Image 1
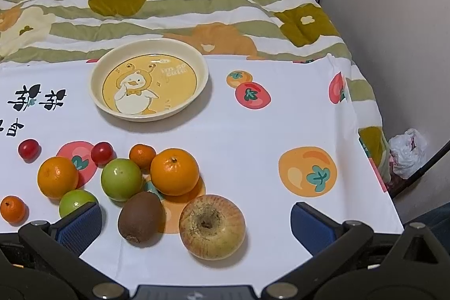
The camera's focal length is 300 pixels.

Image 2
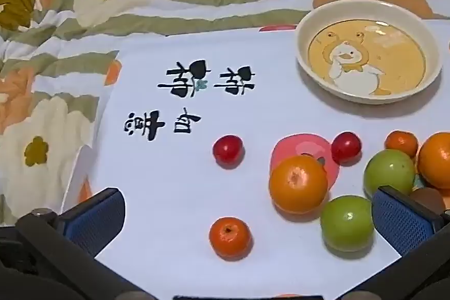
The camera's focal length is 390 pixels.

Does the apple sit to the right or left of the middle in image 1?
left
